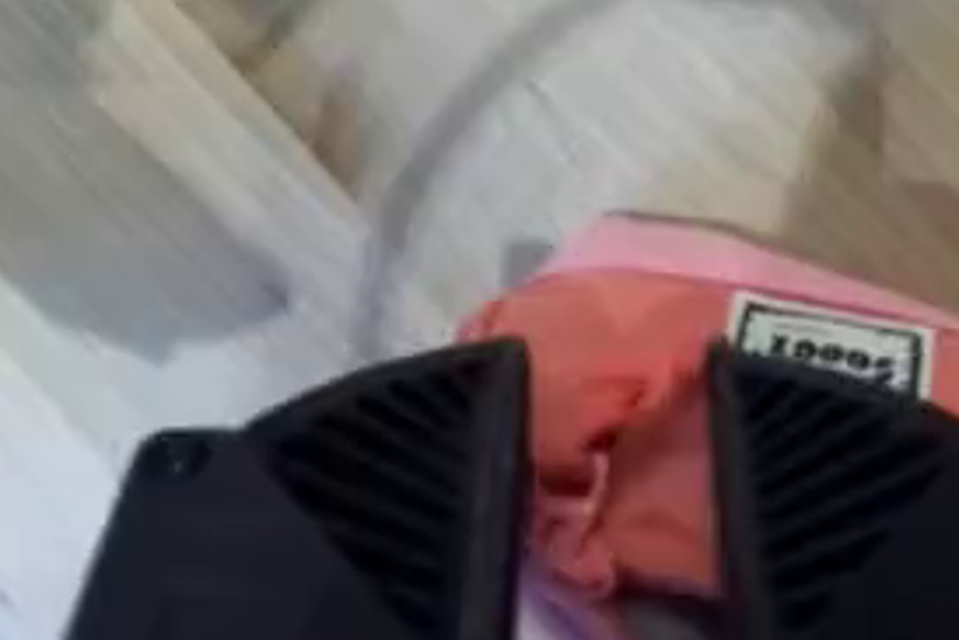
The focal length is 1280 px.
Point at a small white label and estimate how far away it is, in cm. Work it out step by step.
Pixel: (855, 344)
Opposite edges: (729, 323), (928, 362)
Apparent size = sqrt((928 - 729)^2 + (362 - 323)^2) = 203 px
Actual size ≈ 3.6 cm
Depth = focal length * actual size / apparent size = 1280 * 3.6 / 203 = 22.7 cm
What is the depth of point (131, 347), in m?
0.297
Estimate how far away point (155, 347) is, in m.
0.296
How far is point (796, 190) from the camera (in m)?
0.262
